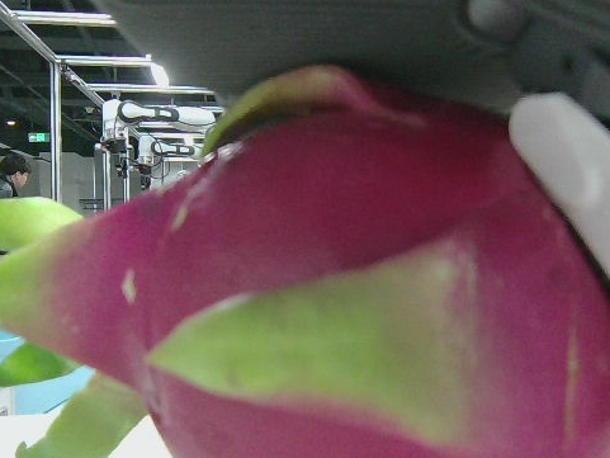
Prompt: Distance of the dragon fruit @ column 367, row 371 from the lens (inches)?
Response: Close to 3.0 inches.

Prompt: How far off is the point at column 499, row 307 from whoever took this picture (inches)?
Response: It's about 3.0 inches away.

Prompt: How far is the dragon fruit @ column 367, row 371 located from the point at column 341, row 182 (inches)?
Response: Roughly 1.0 inches in a straight line.

Prompt: Let me know the depth of the point at column 192, row 395. (in inches)
Response: Maybe 3.4 inches.

Prompt: Tell me the distance from the camera to the point at column 493, row 218. (in inches)
Response: 3.1 inches from the camera.

Prompt: Distance, the point at column 345, row 166 to the point at column 283, row 57 (inches)?
Response: 0.9 inches or so.

